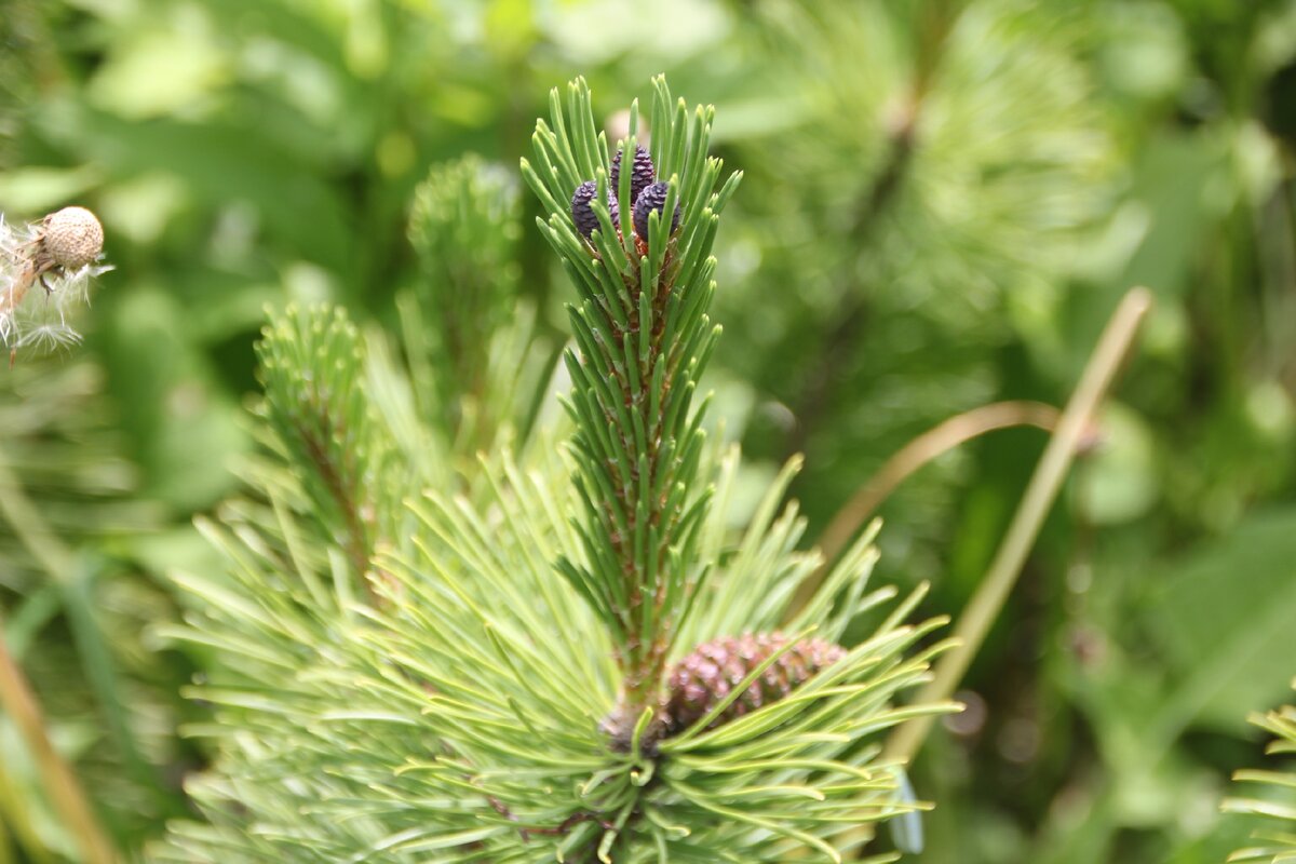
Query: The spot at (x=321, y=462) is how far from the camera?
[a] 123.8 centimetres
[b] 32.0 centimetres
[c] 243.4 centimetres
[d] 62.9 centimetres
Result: [b]
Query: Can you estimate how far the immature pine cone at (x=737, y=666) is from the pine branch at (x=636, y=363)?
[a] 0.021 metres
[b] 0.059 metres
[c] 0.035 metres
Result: [b]
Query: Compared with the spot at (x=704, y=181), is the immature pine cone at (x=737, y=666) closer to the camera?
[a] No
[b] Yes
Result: [a]
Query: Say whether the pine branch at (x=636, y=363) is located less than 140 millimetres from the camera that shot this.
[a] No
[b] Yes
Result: [a]
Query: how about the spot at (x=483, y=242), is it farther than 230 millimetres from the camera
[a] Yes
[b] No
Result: [a]
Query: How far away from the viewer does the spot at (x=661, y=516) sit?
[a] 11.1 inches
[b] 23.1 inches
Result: [a]
